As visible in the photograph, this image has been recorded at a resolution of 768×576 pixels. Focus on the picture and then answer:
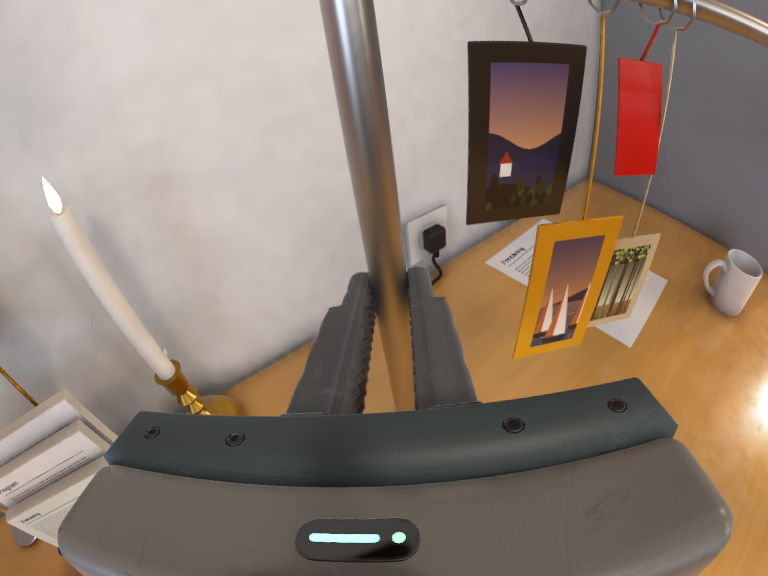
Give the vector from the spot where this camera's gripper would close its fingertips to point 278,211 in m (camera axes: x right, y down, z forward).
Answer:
(-0.133, -0.094, 0.230)

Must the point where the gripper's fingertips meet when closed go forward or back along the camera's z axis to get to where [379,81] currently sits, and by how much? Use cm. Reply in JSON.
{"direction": "back", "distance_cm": 8.7}

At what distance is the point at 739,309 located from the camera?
1.485 feet

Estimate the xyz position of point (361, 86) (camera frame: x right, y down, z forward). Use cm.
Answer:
(-0.8, -7.1, 11.9)

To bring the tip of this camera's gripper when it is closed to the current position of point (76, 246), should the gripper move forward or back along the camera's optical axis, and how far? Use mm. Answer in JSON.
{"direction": "forward", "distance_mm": 38}

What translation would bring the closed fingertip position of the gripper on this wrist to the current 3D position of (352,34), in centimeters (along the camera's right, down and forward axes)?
(-1.5, -8.7, -10.2)

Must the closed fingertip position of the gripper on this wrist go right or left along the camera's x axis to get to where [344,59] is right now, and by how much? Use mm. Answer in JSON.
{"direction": "left", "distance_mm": 18}

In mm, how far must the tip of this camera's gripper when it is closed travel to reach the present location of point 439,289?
422

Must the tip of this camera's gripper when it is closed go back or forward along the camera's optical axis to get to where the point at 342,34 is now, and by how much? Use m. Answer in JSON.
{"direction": "back", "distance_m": 0.102}

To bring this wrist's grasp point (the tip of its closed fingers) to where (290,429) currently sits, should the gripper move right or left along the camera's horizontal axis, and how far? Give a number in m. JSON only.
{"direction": "left", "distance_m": 0.024}

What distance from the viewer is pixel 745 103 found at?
42.5cm

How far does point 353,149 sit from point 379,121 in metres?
0.015

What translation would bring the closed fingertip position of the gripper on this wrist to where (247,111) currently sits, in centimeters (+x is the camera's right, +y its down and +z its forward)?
(-15.0, -19.0, 14.3)

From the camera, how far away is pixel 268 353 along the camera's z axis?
0.542m

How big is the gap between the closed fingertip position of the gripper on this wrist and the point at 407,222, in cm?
37.8

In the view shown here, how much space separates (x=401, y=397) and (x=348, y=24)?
222 millimetres

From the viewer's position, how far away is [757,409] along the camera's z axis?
0.336 metres

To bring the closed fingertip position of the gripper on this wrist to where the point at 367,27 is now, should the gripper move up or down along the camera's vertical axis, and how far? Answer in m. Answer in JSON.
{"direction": "up", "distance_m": 0.090}

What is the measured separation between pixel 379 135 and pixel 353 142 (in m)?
0.010

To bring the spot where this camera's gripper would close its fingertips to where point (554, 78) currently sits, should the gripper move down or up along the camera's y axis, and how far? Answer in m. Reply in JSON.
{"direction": "up", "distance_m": 0.083}
